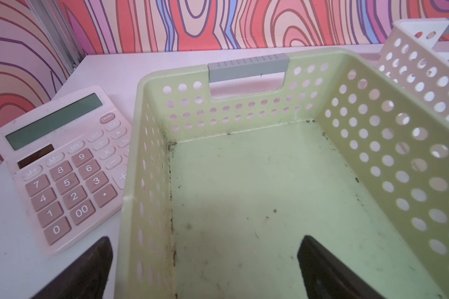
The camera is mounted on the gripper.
### The gripper must shift which way to line up with the pale green basket located at (327, 158), left or right?
a. left
b. right
b

### The gripper must shift which way to line up with the pink calculator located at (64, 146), left or right?
a. right
b. left
b

### The gripper must shift which way to line up with the white basket located at (432, 67), left or right?
a. right
b. left
a

### What is the depth value of the pink calculator?
a. 33 centimeters
b. 21 centimeters
b

### Tool tip moves 22 centimeters along its heading. Still short of the pale green basket located at (327, 158) afterwards?
a. No
b. Yes
a

### how far do the fingers have to go forward to get to the white basket located at (432, 67)
a. 13 centimeters
b. 27 centimeters
a

